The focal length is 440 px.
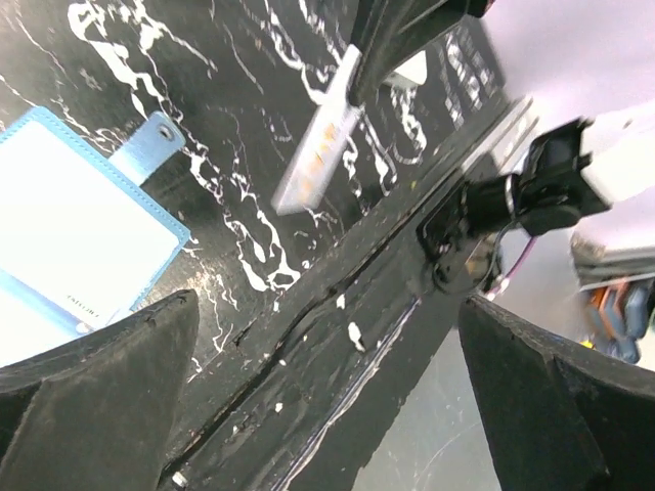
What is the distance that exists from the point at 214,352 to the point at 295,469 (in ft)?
0.343

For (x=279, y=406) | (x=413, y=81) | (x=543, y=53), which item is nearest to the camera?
(x=279, y=406)

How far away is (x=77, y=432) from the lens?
8.1 cm

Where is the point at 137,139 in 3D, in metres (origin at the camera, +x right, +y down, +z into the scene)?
(-0.106, -0.059, 0.249)

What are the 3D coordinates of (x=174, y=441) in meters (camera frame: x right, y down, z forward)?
(-0.090, 0.115, 0.259)

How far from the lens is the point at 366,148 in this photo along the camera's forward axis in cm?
40.9

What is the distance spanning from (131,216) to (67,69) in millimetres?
89

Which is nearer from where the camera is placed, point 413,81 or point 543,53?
point 413,81

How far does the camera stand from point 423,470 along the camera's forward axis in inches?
15.60

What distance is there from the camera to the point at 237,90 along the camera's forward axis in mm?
321

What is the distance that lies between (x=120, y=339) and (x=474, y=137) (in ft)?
1.767

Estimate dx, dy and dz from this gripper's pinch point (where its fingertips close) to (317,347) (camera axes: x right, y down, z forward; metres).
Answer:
(-0.007, 0.059, 0.191)

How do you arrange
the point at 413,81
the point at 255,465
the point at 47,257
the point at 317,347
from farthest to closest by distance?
1. the point at 413,81
2. the point at 317,347
3. the point at 255,465
4. the point at 47,257

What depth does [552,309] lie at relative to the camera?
636mm

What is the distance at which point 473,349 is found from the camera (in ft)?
0.442

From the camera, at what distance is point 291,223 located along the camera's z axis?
337mm

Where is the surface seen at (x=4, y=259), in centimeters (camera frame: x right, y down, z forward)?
(-15.1, 0.6, 20.6)

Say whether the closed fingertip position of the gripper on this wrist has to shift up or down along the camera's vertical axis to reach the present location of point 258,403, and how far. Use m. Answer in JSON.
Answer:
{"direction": "down", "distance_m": 0.088}

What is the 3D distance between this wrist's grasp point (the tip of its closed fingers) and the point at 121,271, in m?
0.144

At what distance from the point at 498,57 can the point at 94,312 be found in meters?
0.653

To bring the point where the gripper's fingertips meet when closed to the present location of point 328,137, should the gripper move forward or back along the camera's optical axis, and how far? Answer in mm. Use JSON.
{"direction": "forward", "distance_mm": 74}

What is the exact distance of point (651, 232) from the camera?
67.1 centimetres

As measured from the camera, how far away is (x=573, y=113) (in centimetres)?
64.9

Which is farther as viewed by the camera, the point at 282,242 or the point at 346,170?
the point at 346,170

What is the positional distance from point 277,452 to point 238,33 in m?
0.303

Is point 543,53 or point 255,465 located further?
point 543,53

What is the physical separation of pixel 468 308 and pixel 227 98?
242 mm
